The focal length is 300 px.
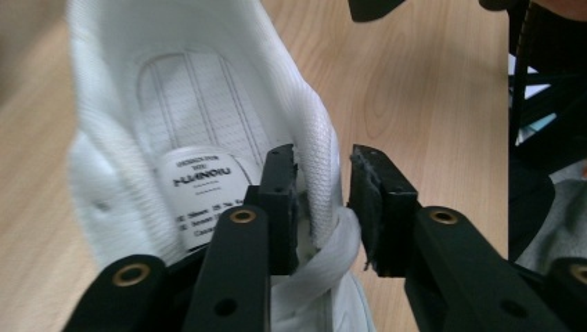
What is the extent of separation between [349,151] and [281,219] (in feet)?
0.46

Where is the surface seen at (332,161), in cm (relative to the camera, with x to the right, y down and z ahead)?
(1.4, -0.1, 10.1)

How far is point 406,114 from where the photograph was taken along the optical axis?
0.24 meters

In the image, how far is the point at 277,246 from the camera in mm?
78

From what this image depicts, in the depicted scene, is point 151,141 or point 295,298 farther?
point 151,141

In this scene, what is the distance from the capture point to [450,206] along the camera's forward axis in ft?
0.71

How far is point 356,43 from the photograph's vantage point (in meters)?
0.25

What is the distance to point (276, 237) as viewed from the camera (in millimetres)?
78

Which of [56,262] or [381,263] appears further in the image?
[56,262]

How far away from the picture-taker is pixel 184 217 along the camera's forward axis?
9.7 centimetres

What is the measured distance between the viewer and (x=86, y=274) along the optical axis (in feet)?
0.45

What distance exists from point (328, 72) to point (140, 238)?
0.18 meters

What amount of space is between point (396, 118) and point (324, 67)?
0.07 meters

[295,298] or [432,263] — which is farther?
[295,298]

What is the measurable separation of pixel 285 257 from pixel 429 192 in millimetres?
171

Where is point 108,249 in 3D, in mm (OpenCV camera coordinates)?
(-60, 28, 98)

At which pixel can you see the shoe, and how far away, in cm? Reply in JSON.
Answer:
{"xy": [208, 139], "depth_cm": 15.1}

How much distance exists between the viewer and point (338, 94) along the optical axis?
8.77 inches
